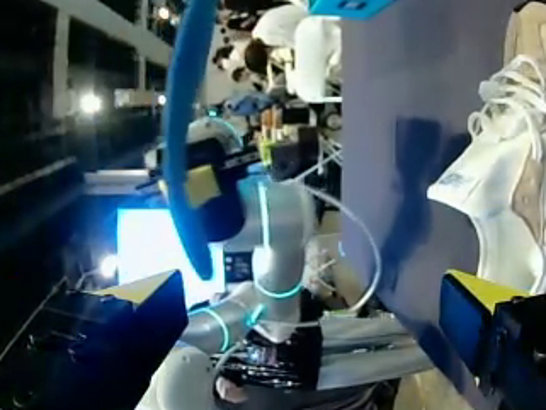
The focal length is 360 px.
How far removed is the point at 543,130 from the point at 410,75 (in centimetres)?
40.0

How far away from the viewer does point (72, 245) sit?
19.167ft

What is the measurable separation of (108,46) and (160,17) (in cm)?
151.1

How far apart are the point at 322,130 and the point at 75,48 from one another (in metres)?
4.837

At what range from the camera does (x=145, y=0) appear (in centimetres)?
677.2

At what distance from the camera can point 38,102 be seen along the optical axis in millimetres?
4647

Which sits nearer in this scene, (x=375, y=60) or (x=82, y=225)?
(x=375, y=60)

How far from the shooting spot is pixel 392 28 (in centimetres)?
60.3

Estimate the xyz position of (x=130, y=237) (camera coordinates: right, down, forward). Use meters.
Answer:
(-0.853, 0.214, 2.023)

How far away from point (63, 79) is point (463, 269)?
21.287ft

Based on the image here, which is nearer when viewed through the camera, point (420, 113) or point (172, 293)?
point (172, 293)

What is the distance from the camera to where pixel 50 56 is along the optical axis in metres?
4.705

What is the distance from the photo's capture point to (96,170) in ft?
21.186

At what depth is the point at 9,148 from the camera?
163.52 inches

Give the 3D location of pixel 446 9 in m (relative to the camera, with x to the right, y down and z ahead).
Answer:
(0.248, -0.276, 0.414)

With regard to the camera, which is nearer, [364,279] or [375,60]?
[375,60]

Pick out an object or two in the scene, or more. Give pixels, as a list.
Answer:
- insole (191, 58)

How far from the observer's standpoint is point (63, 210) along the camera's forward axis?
560.2 centimetres
